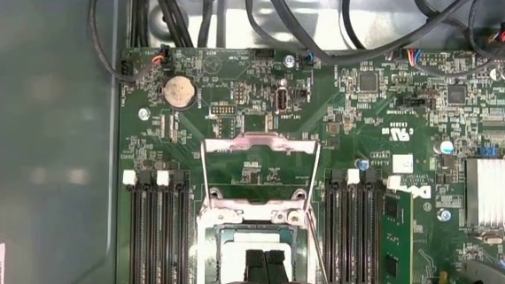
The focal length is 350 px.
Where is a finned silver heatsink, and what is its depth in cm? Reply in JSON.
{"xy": [498, 187], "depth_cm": 21.6}
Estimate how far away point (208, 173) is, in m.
0.225
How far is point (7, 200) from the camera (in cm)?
12.7
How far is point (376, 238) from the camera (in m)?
0.219
